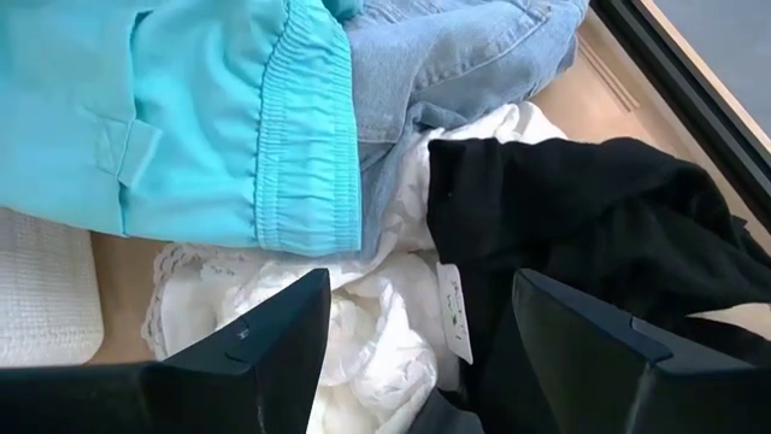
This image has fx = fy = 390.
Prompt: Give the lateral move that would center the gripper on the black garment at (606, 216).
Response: 9.3 cm right or so.

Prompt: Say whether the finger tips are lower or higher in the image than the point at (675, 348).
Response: The finger tips are higher in the image.

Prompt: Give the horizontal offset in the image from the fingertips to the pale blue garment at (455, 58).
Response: Maybe 2.3 cm right.

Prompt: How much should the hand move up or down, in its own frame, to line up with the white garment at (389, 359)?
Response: Move the gripper 8.4 cm down.

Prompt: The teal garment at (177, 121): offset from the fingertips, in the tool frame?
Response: Move the gripper 10.5 cm left, 3.5 cm up and 7.7 cm forward.

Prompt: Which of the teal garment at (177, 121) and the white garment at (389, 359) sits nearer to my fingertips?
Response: The white garment.

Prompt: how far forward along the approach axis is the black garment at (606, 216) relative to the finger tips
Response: 8.2 cm more.

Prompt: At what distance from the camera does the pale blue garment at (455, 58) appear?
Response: That's 21.0 cm.

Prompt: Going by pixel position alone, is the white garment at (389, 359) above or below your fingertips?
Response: The white garment at (389, 359) appears below the fingertips in the photo.

